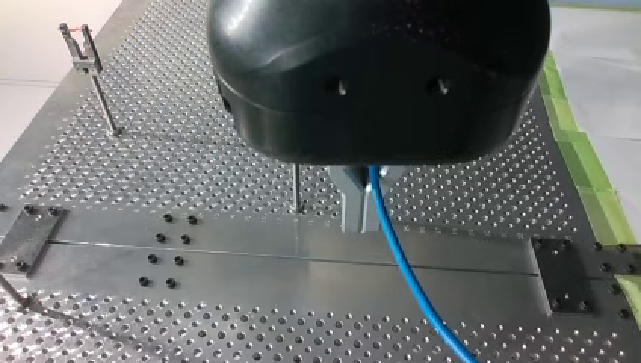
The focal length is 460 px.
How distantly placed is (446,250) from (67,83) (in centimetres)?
64.8

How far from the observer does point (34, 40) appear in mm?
1698

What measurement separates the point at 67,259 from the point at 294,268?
0.261 m

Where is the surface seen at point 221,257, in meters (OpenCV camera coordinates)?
(-0.120, 0.078, 0.538)

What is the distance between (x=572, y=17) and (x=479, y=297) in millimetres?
741

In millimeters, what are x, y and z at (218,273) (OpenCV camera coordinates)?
(-121, 93, 525)

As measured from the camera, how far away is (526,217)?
1.939 feet

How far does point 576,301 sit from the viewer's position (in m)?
0.509

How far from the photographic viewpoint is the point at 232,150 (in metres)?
0.659

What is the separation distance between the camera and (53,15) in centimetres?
162.3

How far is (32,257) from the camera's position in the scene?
0.527 m

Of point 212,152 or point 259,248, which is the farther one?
point 212,152

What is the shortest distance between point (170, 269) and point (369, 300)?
22.9 cm

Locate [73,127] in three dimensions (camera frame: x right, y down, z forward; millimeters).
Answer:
(-371, -94, 682)

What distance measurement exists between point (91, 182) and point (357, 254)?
36.4 centimetres

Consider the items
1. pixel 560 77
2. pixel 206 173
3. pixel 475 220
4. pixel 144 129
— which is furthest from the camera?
pixel 560 77

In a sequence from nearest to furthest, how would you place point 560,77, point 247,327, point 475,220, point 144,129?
point 247,327
point 475,220
point 144,129
point 560,77

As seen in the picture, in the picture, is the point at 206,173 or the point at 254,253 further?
the point at 206,173

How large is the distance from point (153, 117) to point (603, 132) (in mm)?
694

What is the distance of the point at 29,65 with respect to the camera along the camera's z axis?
5.858 ft

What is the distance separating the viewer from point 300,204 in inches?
23.20

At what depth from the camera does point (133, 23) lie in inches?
34.95

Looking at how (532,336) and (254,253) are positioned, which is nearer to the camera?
(532,336)
